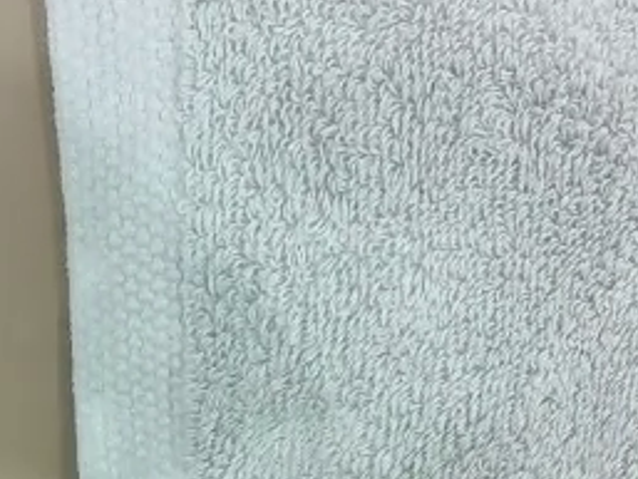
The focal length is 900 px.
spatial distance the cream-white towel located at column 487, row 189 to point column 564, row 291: 0.022m.
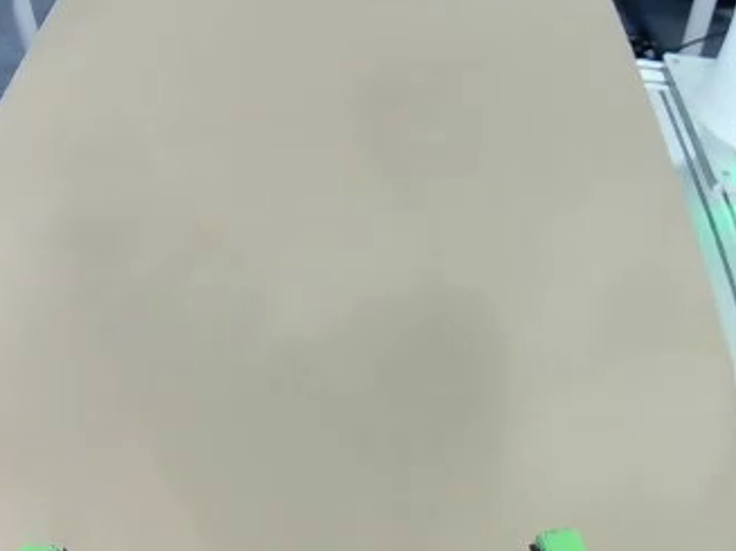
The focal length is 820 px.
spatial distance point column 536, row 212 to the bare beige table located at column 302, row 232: 0.178m.
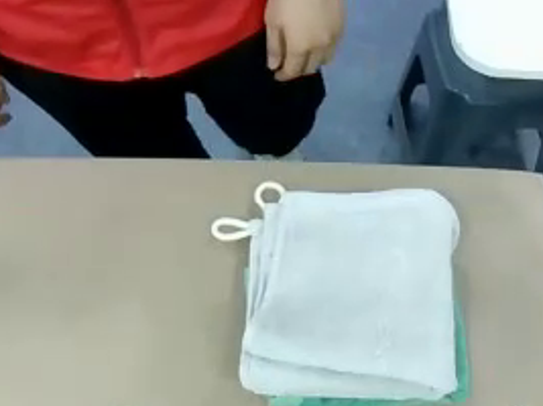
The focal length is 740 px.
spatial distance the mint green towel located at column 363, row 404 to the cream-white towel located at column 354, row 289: 0.099m.
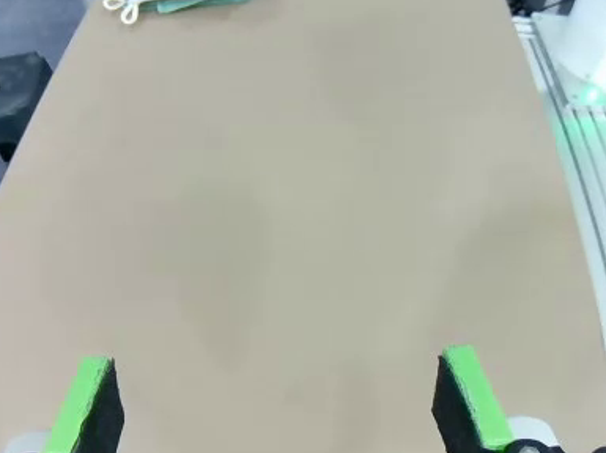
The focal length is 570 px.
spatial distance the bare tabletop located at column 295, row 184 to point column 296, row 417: 0.229m.
